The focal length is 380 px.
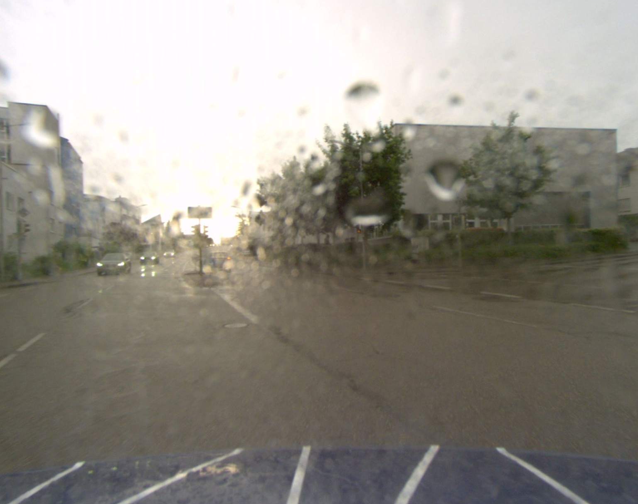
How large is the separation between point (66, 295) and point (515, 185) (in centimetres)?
2457

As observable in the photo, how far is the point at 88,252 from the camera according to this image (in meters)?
34.3

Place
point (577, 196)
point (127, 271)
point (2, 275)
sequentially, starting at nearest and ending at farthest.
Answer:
point (2, 275) → point (127, 271) → point (577, 196)

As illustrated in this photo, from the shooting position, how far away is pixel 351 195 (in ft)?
83.5

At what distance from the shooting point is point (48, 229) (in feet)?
111

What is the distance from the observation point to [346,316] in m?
9.54

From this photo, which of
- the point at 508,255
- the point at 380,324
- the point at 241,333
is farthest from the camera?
the point at 508,255

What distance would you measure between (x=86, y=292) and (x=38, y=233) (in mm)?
24110

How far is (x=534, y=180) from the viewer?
931 inches

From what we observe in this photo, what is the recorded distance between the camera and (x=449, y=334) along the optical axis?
7496 millimetres

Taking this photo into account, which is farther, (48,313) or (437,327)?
(48,313)

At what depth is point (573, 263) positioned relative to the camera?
24.0 meters

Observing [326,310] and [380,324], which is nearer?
[380,324]

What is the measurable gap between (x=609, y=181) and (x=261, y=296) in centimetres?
3923

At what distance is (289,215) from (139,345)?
91.9ft

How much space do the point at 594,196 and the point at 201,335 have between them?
41748 millimetres

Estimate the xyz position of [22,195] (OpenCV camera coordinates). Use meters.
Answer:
(-24.73, -4.67, 30.78)

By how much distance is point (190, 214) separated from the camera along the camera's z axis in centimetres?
2214

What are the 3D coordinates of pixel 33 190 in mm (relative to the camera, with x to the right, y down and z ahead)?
(-25636, -5503, 33223)

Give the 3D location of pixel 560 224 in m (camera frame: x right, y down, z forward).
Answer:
(22.86, -2.61, 36.77)

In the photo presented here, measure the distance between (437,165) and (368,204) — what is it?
11734 millimetres

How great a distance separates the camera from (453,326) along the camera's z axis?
26.8 ft
